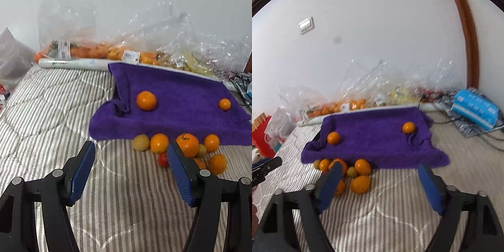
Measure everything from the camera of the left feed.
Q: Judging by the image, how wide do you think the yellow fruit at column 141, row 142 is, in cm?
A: Just about 2.9 cm.
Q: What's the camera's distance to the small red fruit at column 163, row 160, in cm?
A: Its depth is about 21.3 cm.
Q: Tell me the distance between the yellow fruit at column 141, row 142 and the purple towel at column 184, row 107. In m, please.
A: Roughly 0.160 m.
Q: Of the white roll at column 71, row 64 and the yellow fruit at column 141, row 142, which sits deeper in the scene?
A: It would be the white roll.
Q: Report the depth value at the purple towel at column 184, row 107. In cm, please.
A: Close to 33.2 cm.
